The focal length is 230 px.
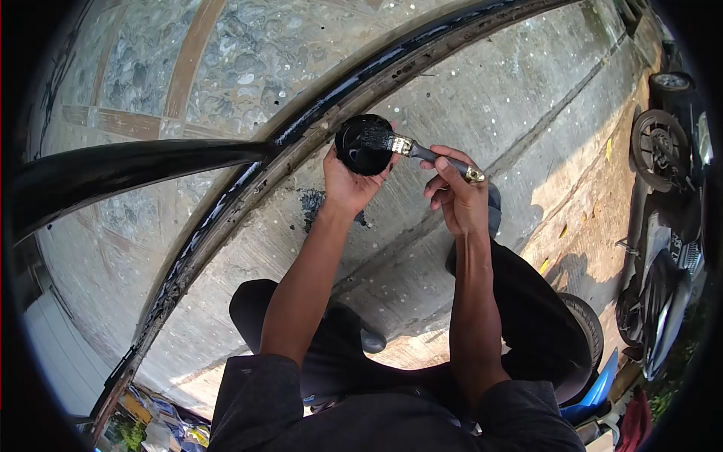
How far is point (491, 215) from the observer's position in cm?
53.0

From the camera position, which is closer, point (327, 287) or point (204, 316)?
point (327, 287)

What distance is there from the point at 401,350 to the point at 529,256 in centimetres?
59.1

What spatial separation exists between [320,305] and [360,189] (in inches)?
7.25

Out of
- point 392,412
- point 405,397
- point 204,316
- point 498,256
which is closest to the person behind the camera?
point 392,412

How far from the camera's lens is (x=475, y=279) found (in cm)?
29.8

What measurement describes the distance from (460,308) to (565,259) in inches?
32.51

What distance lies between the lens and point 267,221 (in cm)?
51.5

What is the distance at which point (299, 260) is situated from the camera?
1.047ft

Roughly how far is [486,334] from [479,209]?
0.19 metres

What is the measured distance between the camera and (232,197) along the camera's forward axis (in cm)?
45.0

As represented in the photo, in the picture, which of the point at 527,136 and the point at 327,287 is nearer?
the point at 327,287

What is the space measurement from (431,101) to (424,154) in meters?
0.25

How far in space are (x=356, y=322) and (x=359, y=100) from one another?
0.60m

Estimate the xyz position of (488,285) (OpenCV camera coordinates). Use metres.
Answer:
(0.181, 0.098, 0.295)

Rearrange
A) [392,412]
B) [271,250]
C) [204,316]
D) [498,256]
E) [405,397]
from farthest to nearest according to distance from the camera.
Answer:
[204,316]
[271,250]
[498,256]
[405,397]
[392,412]

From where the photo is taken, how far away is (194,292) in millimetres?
566

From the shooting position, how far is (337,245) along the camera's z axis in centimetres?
33.8

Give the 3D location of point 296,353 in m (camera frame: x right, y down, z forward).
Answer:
(-0.094, 0.184, 0.268)

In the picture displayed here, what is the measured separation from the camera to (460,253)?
0.32 metres

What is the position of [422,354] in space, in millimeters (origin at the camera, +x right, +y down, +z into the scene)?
(230, 552, 803)

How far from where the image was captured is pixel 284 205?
50.5 cm
